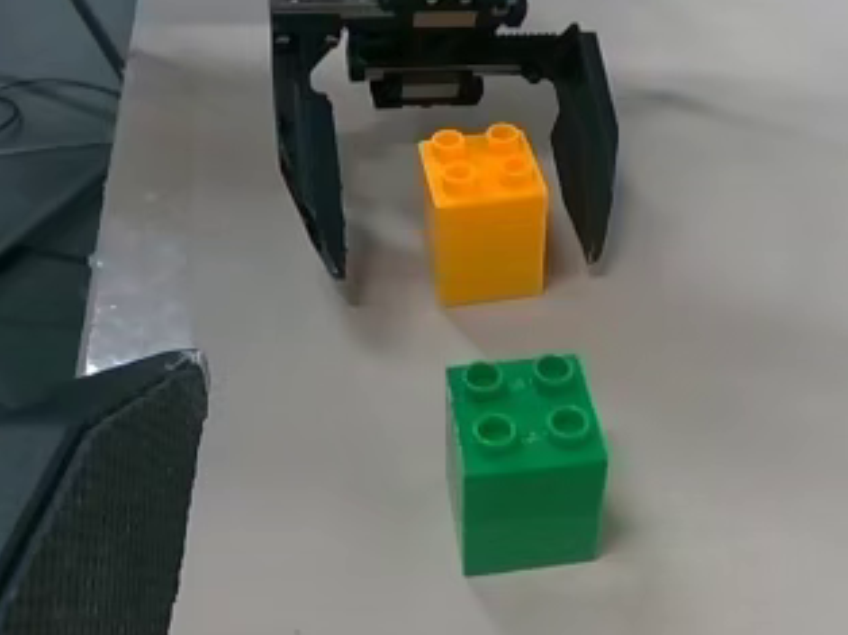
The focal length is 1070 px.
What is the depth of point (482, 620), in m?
0.223
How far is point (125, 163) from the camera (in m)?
0.344
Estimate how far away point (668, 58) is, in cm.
39.4
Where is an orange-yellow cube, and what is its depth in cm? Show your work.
Position in the image: (484, 185)
Opposite edges: (479, 137), (497, 298)
Apparent span = √((497 − 479)² + (298 − 137)²) = 162 px
Real span ≈ 4.4 cm
Distance = focal length × real span / apparent span = 1070 × 4.4 / 162 = 29.1 cm
